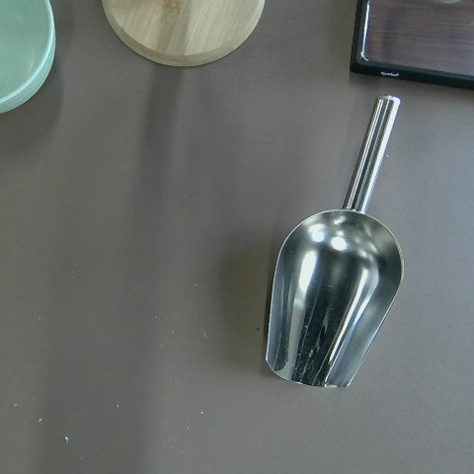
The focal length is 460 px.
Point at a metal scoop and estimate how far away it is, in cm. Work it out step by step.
Position in the image: (339, 262)
Edges: (301, 222), (402, 262)
Apparent size = √((402 - 301)² + (262 - 222)²) = 109 px
True size ≈ 8.3 cm
Distance from the camera = focal length × true size / apparent size = 460 × 8.3 / 109 = 35.0 cm
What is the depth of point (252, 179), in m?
0.403
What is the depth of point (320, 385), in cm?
37.0
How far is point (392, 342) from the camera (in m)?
0.387
